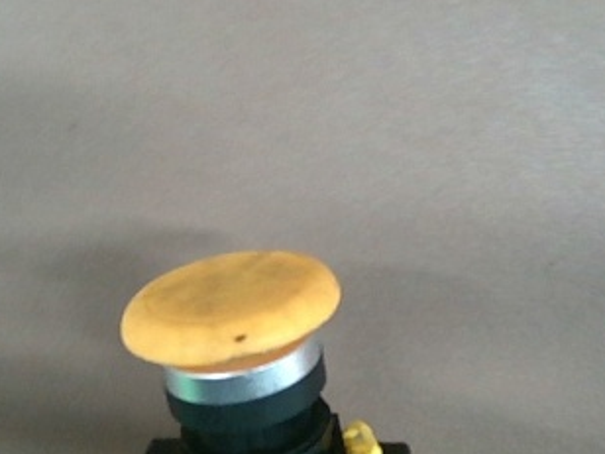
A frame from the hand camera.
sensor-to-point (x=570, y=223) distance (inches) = 8
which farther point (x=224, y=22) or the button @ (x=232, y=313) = point (x=224, y=22)
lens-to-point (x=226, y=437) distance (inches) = 5
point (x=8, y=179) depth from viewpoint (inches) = 7
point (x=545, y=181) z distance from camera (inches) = 8
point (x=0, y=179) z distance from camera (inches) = 7
